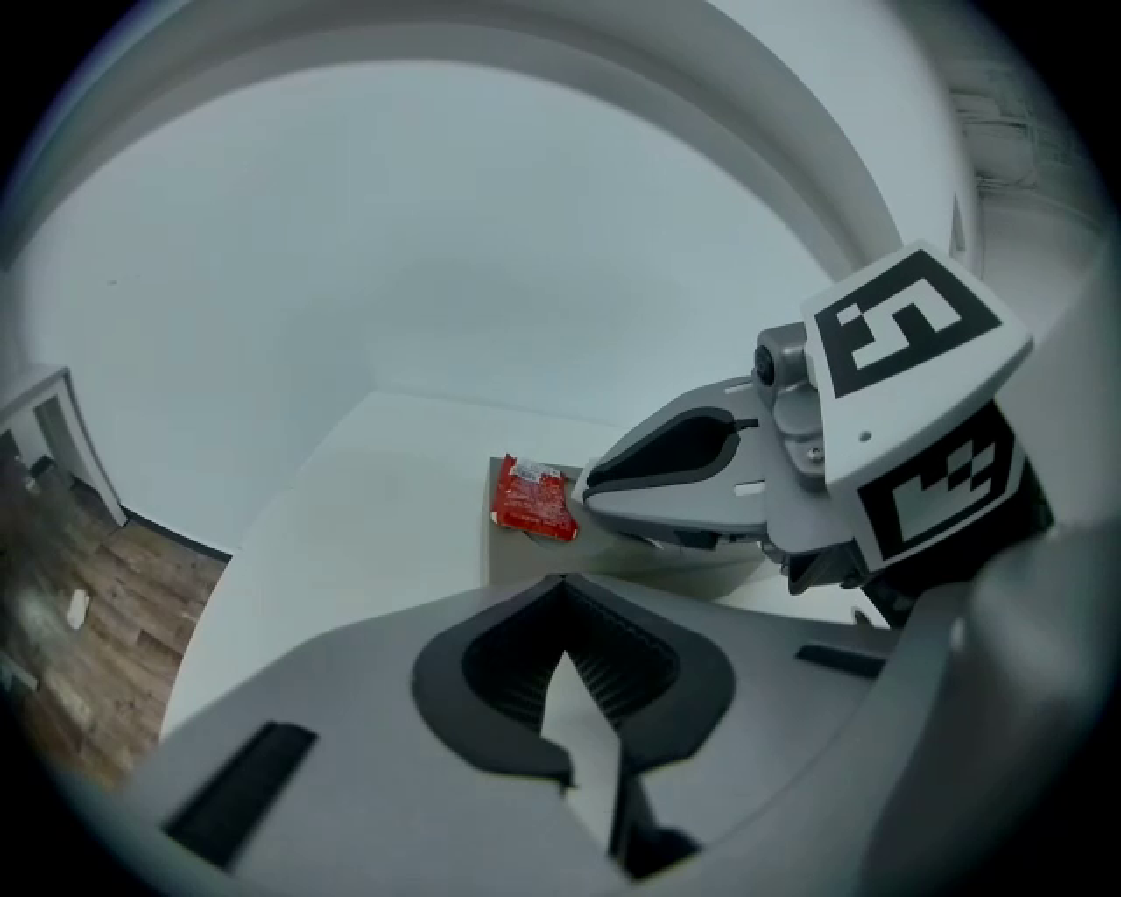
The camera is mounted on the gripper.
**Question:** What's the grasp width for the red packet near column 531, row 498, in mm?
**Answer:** 51 mm

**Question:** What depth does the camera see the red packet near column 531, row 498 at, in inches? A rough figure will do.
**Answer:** 7 in

